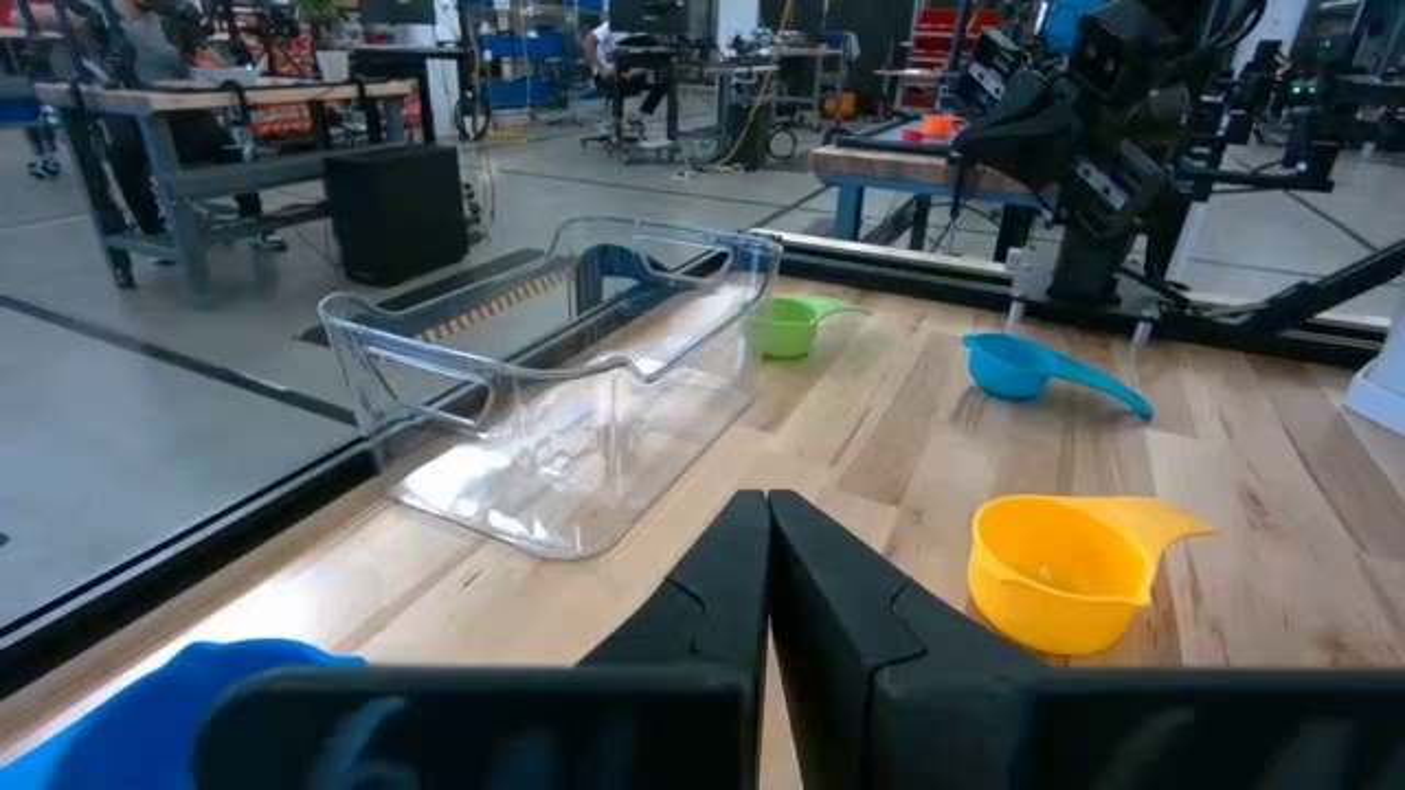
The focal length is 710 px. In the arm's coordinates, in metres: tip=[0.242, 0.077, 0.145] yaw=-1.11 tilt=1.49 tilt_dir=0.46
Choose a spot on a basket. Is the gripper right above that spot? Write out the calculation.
Basket: pixel (549, 387)
Spot straight below the gripper: below the image
Error right in the image ≈ -0.078 m
Error up in the image ≈ 0.194 m
Image right, in the arm's axes = (cos(yaw), sin(yaw)) = (cos(-1.11), sin(-1.11)) = (0.445, -0.896)
Image up, in the arm's axes = (-sin(yaw), cos(yaw)) = (0.896, 0.445)
Move = error right * image right + error up * image up = -0.078 * (0.445, -0.896) + 0.194 * (0.896, 0.445) = (0.139, 0.156) m
Target = tip + move = (0.242, 0.077) + (0.139, 0.156) = (0.381, 0.233) m
Distance to move = sqrt(0.139^2 + 0.156^2) = 0.209 m
Lined up (within 0.02 m)? 0.209 >= 0.02, so no
